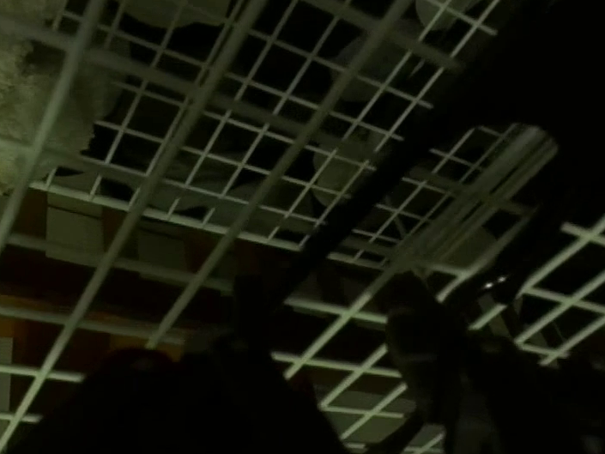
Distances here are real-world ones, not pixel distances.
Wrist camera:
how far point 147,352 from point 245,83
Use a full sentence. Measured point to point, point 147,352 and point 245,83 are 0.274 m apart.
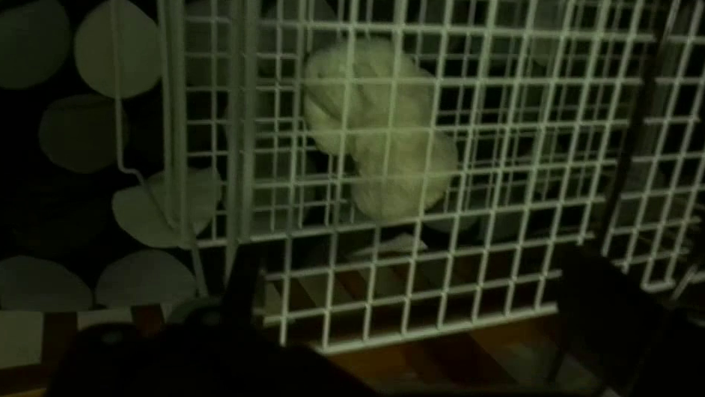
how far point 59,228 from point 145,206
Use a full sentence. Measured point to point, point 59,228 and point 145,206 are 0.091 m apart.
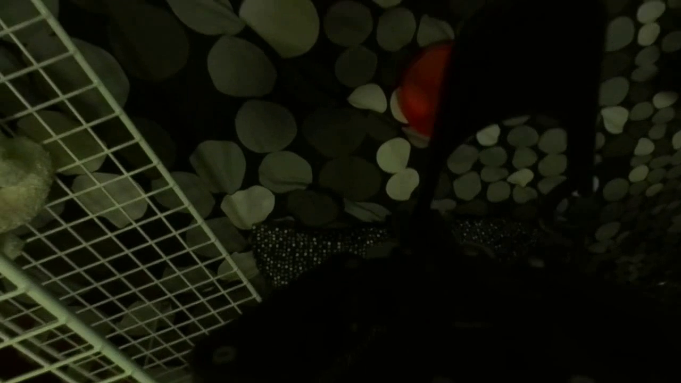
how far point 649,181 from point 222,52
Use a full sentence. Measured point to point, point 649,181 and point 222,52 are 0.734 m apart.
